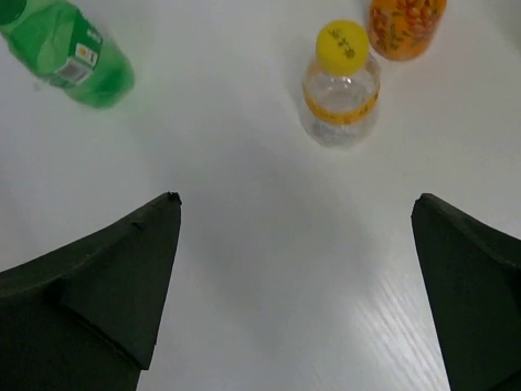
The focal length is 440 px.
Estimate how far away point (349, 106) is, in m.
0.308
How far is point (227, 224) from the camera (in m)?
0.382
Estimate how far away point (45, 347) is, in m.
0.071
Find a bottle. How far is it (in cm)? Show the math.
Pixel: (49, 35)
Edges: (23, 63), (74, 6)
Span in pixels = √((74 − 23)² + (63 − 6)²) = 76 px
True span ≈ 5.7 cm
Depth = focal length × true span / span in pixels = 440 × 5.7 / 76 = 33.0 cm
